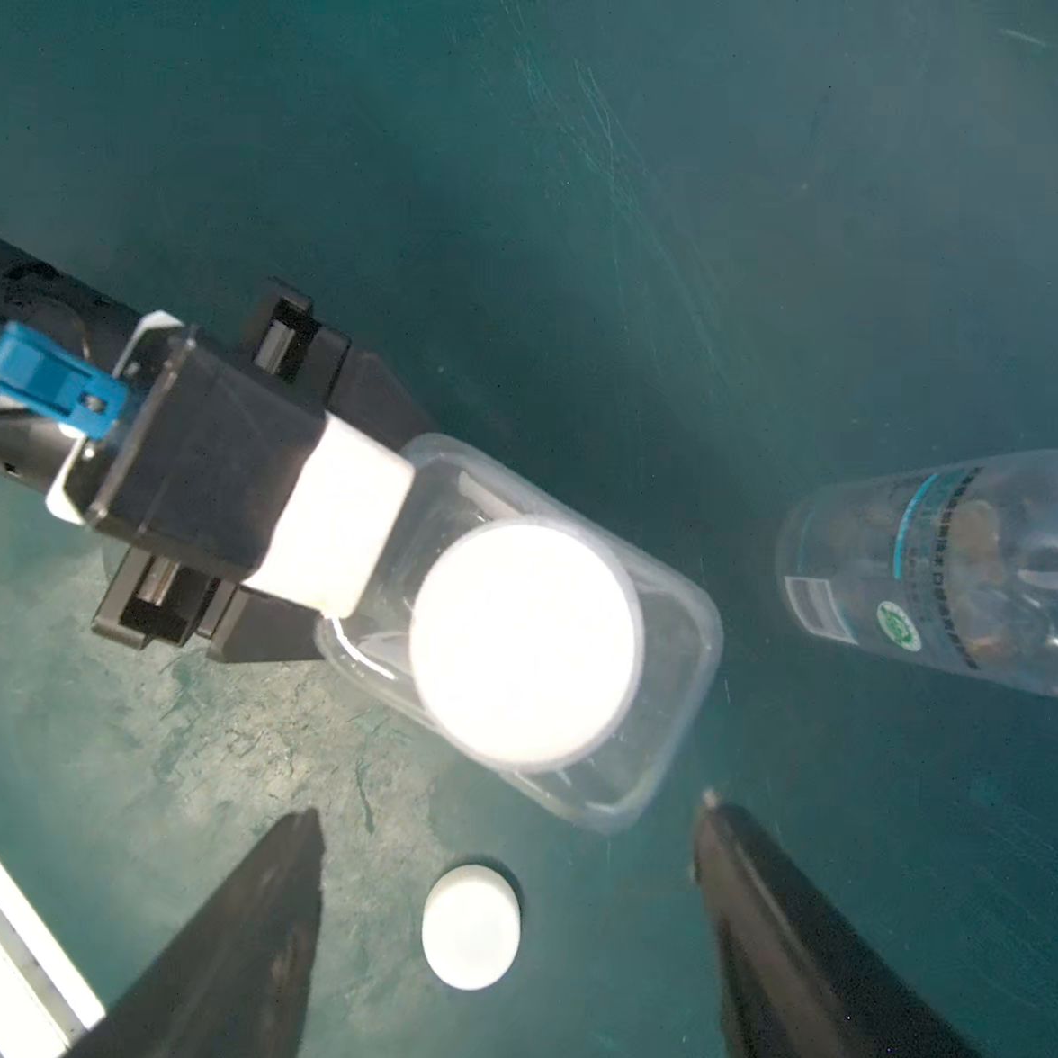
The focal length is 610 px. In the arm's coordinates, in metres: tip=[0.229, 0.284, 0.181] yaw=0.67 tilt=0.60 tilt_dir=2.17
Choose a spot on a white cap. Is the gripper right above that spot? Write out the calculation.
White cap: at (471, 924)
Going straight down, the gripper lands at: (482, 686)
Gap right in the picture ≈ -0.004 m
Gap up in the picture ≈ -0.085 m
Picture right, in the arm's axes = (cos(yaw), sin(yaw)) = (cos(0.67), sin(0.67)) = (0.784, 0.621)
Picture up, in the arm's axes = (-sin(yaw), cos(yaw)) = (-0.621, 0.784)
Move = gap right · picture right + gap up · picture up = -0.004 · (0.784, 0.621) + (-0.085) · (-0.621, 0.784) = (0.050, -0.069) m
Goal = tip + move = (0.229, 0.284) + (0.050, -0.069) = (0.279, 0.215) m
Length of the move = √(0.050² + (-0.069)²) = 0.085 m
Lined up (within 0.02 m)? 0.085 ≥ 0.02, so no
